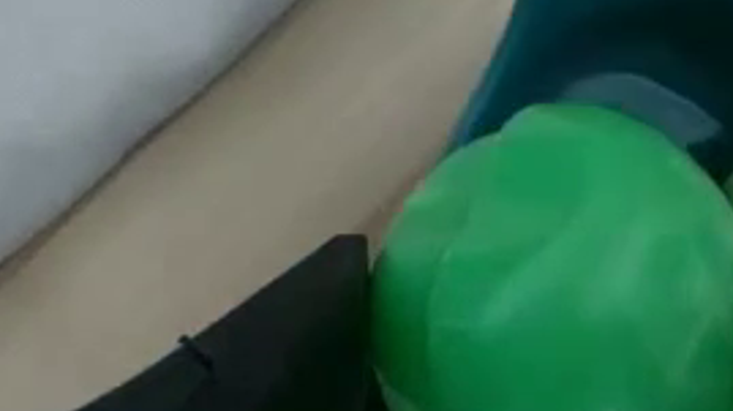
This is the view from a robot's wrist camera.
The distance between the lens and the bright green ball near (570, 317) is 0.079 metres.
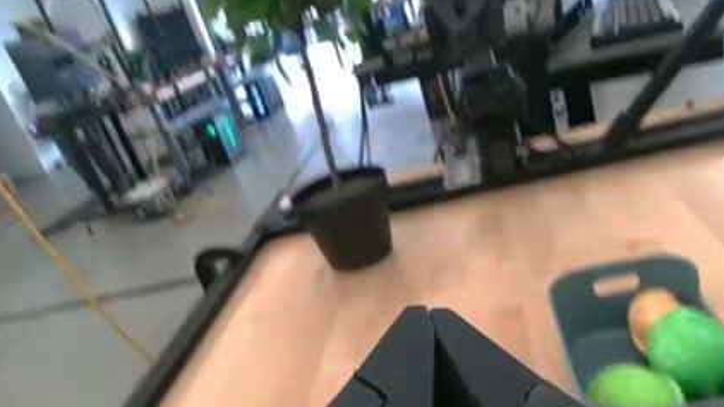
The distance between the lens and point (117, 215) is 4.963 metres.
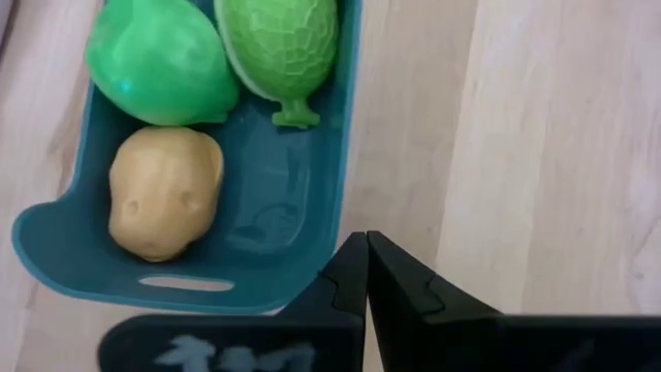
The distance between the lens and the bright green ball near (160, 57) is 0.115 metres.
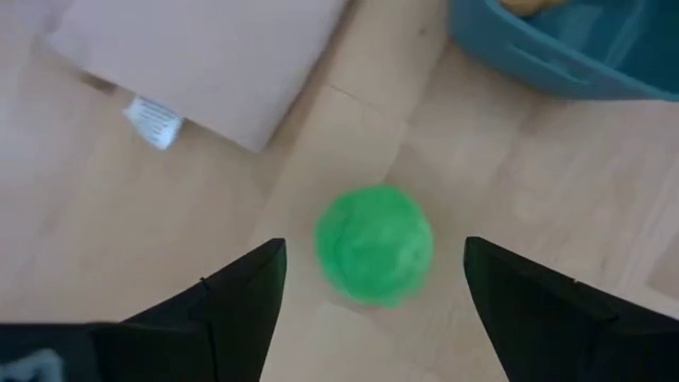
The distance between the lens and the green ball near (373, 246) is 0.119 metres.
